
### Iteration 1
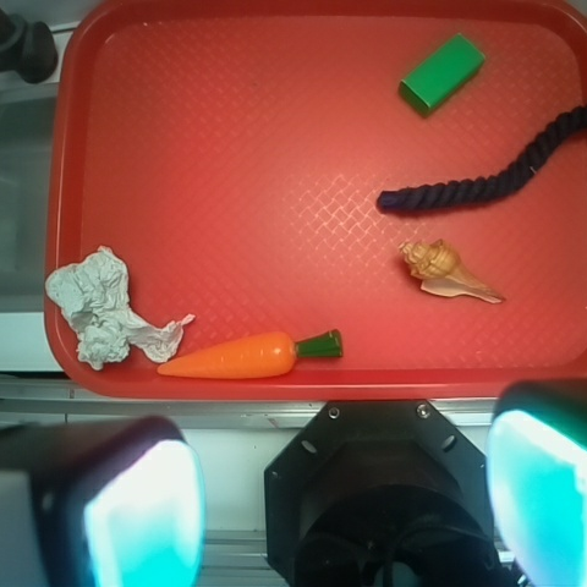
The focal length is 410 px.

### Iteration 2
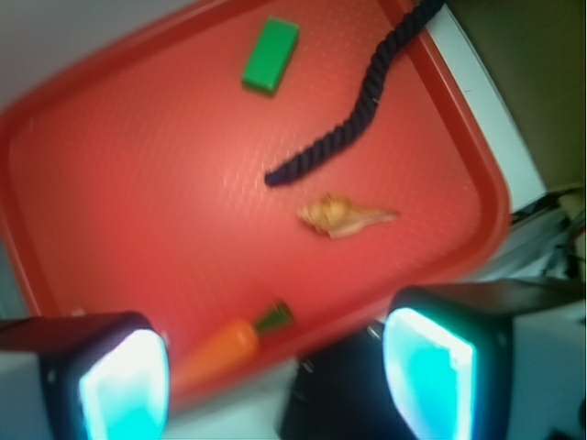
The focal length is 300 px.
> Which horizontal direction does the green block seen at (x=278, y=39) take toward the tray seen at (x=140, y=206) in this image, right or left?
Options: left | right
left
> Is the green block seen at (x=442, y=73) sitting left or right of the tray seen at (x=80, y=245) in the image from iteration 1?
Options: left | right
right
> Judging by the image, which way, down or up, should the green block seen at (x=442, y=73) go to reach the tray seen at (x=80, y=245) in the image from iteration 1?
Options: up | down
down
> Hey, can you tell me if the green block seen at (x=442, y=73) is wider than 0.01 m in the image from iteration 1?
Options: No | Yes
Yes
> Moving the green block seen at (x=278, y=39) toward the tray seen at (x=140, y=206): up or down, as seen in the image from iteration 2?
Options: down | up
down
